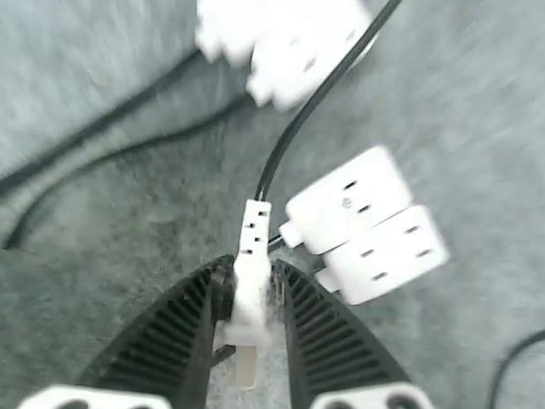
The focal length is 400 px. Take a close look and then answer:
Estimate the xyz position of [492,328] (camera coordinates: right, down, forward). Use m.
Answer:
(0.109, 0.062, 0.198)

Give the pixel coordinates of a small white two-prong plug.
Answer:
(251,260)

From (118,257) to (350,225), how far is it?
0.103 meters

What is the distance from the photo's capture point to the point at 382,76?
0.193m

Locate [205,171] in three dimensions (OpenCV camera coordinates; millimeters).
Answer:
(-30, -15, 184)

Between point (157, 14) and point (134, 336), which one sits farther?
point (157, 14)

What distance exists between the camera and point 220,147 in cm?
18.5

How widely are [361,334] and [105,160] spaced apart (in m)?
0.136

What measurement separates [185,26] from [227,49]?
0.089 ft

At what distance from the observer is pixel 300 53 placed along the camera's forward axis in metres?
0.169

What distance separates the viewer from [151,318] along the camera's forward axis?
9.5cm

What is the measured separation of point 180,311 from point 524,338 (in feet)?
0.605

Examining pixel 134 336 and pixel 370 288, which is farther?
pixel 370 288

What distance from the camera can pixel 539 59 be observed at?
20.1 cm

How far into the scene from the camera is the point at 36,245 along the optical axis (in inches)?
6.94

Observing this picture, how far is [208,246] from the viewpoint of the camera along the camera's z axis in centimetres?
18.4

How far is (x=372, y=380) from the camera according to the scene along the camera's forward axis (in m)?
0.083
